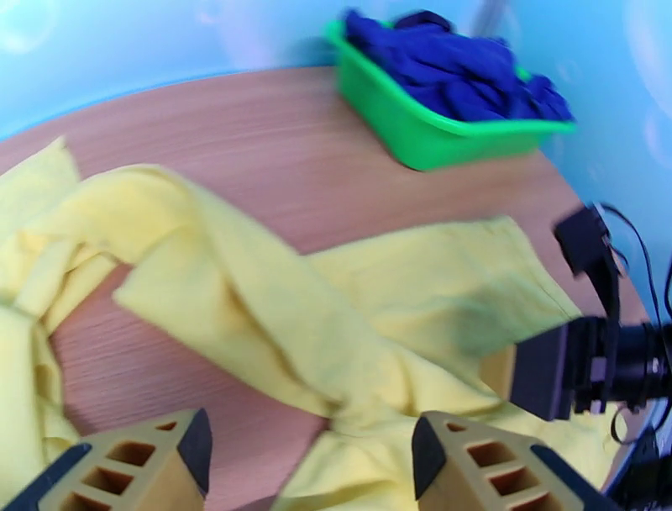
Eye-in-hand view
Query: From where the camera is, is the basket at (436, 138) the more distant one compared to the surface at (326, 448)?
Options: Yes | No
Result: Yes
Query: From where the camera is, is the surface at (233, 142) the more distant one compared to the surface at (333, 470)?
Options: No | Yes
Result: Yes
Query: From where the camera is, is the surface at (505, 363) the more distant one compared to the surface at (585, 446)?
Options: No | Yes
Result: No
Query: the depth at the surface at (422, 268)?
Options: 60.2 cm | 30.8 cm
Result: 30.8 cm
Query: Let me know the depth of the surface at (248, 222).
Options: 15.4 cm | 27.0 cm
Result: 27.0 cm
